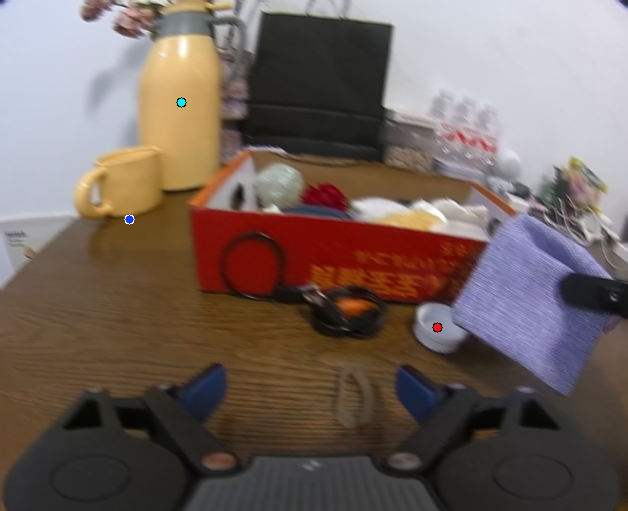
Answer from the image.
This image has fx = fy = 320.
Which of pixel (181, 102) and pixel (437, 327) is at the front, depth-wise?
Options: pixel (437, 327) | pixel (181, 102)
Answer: pixel (437, 327)
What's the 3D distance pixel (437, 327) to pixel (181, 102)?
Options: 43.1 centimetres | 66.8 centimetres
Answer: 43.1 centimetres
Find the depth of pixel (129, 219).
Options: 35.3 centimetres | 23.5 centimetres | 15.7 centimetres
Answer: 35.3 centimetres
